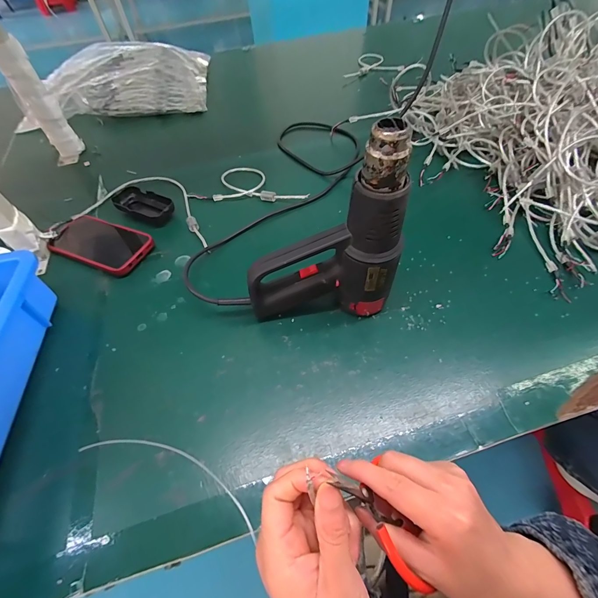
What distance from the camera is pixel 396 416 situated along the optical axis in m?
0.34

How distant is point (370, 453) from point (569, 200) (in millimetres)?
465

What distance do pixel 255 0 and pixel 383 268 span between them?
1971mm

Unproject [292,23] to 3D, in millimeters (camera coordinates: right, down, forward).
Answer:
(-30, -1316, 1510)

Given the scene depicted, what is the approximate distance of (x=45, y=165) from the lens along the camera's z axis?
2.175ft

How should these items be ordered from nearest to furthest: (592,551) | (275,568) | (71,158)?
(275,568) < (592,551) < (71,158)

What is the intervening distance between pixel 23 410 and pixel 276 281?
1.049 ft

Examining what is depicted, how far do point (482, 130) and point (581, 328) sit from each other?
1.277 feet

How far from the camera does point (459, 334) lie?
1.298 ft

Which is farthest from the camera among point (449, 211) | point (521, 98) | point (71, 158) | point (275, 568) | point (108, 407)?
point (71, 158)

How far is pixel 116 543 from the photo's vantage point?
28.8cm

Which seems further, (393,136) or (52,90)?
(52,90)

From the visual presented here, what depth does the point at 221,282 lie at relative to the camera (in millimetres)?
470

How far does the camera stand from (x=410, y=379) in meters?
0.36

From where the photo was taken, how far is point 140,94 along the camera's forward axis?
738 millimetres

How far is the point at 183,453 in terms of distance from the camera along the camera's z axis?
12.87 inches

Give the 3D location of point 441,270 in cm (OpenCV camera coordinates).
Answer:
(20.5, -4.1, 45.5)

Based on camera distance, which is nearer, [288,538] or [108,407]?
[288,538]

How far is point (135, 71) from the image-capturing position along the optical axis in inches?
30.74

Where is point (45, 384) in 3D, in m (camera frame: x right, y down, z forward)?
(-0.301, 0.101, 0.375)

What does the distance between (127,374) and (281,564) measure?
289mm

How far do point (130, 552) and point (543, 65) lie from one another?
35.57 inches

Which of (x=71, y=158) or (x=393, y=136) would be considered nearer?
(x=393, y=136)
